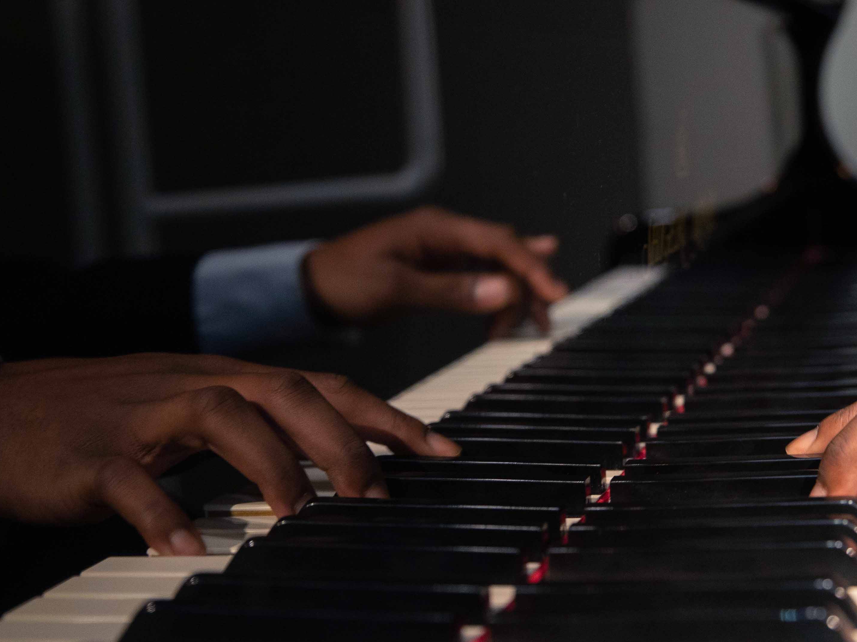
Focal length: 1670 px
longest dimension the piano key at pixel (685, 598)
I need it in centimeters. 8.7
